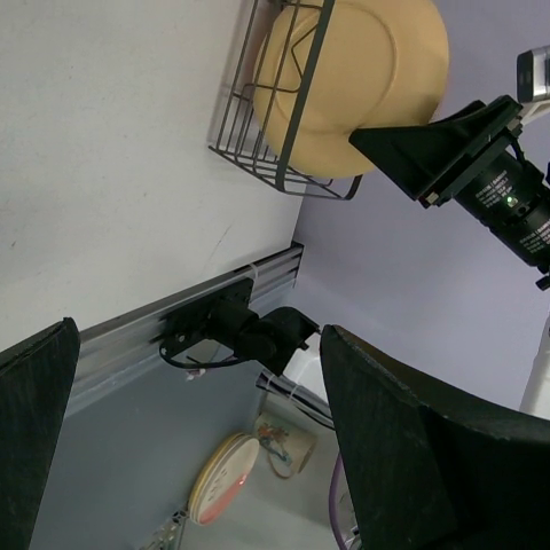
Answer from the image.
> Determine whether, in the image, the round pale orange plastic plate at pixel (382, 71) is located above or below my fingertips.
above
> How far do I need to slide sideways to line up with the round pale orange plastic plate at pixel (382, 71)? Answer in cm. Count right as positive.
15.3
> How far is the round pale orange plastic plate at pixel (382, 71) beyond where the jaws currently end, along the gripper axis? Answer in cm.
32.5
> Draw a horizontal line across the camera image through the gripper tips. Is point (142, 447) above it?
no
